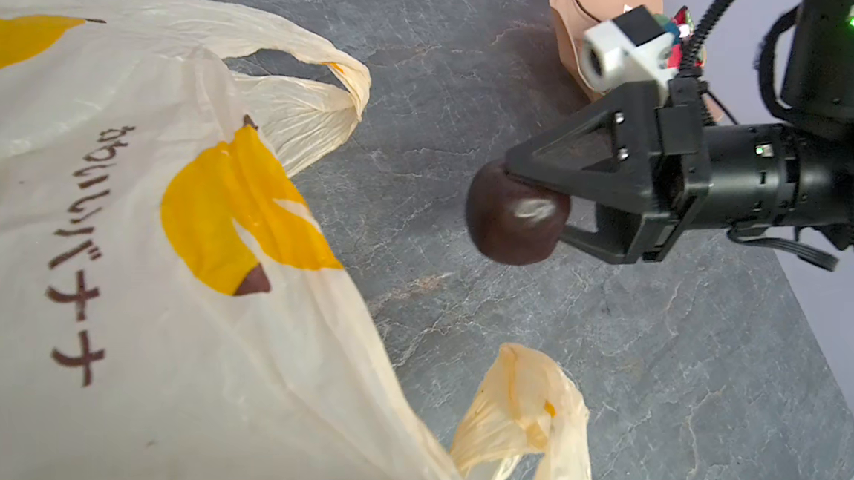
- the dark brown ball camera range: 266 mm
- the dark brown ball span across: 56 mm
